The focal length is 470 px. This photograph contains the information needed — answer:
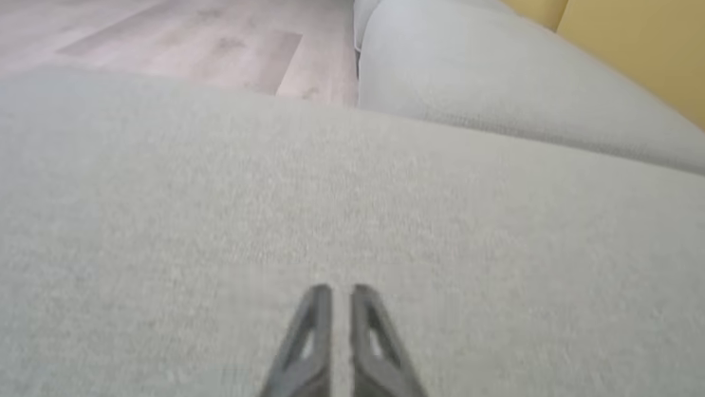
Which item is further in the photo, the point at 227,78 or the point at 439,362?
the point at 227,78

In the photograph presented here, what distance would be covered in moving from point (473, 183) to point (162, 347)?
0.24 metres

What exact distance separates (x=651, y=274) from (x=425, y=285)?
153 millimetres

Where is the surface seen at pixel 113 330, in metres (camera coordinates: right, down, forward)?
(-0.101, 0.055, 0.186)

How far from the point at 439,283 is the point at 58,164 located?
9.40 inches

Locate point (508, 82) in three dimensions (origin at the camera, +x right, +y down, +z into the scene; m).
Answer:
(0.236, -0.175, 0.738)

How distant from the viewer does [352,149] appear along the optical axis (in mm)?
360

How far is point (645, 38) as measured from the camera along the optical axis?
1119 millimetres

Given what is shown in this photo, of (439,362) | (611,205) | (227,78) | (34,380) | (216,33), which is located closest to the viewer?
(34,380)

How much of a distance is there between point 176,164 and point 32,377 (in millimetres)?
163

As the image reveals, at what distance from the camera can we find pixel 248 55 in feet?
6.18

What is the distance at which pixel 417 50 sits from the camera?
892 mm

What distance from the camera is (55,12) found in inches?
74.91

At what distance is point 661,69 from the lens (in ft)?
3.39

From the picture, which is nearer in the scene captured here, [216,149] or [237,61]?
[216,149]

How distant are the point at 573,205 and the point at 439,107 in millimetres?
357

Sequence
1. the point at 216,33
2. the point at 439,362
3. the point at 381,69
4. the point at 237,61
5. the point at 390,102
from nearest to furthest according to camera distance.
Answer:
the point at 439,362 < the point at 390,102 < the point at 381,69 < the point at 237,61 < the point at 216,33

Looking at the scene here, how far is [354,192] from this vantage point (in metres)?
0.30

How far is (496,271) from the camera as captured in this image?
10.23 inches

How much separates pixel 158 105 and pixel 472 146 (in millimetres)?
264

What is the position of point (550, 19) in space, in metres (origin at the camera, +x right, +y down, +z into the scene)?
(0.674, -0.604, 1.671)

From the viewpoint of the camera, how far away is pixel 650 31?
111.3 cm
